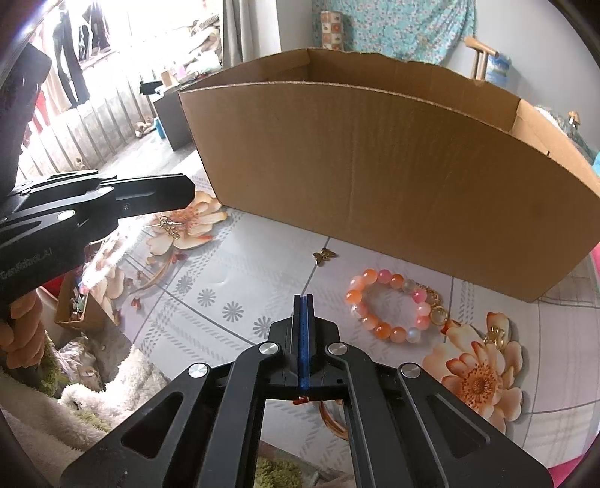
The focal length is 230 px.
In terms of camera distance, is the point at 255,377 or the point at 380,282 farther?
the point at 380,282

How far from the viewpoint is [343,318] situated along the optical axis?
139 mm

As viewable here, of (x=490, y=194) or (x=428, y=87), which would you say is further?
(x=428, y=87)

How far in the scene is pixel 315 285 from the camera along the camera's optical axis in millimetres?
155

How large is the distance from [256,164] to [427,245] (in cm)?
12.5

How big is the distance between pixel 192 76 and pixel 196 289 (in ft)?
5.280

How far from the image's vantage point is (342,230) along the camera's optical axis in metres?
0.162

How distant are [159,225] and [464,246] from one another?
25.9 centimetres

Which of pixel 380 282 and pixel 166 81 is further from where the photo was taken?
pixel 166 81

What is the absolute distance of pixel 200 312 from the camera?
0.147 meters

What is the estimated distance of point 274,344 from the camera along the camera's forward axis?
0.081 meters

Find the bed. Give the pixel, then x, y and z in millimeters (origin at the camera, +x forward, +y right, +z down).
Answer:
[225, 278], at (162, -60, 23)

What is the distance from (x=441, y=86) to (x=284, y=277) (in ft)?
0.936

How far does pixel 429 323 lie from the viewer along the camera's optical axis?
5.09 inches

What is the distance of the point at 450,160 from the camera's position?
82 millimetres

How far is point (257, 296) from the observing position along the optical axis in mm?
153

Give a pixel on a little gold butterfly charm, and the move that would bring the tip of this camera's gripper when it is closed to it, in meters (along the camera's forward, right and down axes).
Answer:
(324,256), offset (0.038, 0.012, -0.030)

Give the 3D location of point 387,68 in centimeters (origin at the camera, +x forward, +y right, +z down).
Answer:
(21.3, 10.2, -22.5)

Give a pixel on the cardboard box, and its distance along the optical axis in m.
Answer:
(375, 169), 0.108 m

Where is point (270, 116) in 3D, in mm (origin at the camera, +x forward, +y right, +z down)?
(111, -20, -72)
